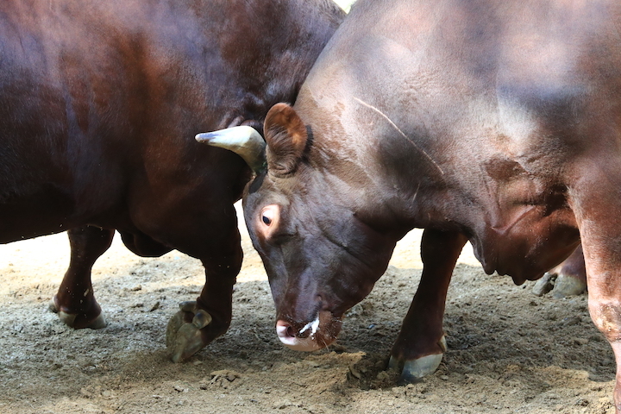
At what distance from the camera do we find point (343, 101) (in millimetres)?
7270

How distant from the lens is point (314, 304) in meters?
7.50

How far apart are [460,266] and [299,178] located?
5.03m

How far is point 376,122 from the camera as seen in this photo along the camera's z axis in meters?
7.00

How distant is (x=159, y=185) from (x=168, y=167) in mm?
136

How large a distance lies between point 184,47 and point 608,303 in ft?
8.30

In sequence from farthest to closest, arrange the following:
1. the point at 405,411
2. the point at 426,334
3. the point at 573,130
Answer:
1. the point at 426,334
2. the point at 405,411
3. the point at 573,130

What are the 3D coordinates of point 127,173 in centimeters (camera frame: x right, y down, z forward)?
(-90, -16, 787)

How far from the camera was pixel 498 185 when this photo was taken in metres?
6.60

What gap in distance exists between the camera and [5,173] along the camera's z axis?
23.5ft

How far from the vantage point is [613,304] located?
630 cm

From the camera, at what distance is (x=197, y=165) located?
7937 millimetres

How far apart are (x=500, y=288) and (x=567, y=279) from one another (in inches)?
25.3

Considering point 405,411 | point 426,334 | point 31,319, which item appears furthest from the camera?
point 31,319

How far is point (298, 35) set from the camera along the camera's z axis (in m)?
8.30

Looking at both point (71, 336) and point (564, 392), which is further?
point (71, 336)

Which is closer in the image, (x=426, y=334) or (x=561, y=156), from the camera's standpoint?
(x=561, y=156)

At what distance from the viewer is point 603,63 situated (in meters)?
6.12

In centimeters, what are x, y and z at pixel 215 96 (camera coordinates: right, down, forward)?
(-47, -55, 788)

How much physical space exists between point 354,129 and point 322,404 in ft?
4.37

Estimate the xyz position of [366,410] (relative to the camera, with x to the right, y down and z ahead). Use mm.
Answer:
(256, 933, 7328)

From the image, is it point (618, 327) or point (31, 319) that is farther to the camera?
point (31, 319)

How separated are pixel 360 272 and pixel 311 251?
25 cm
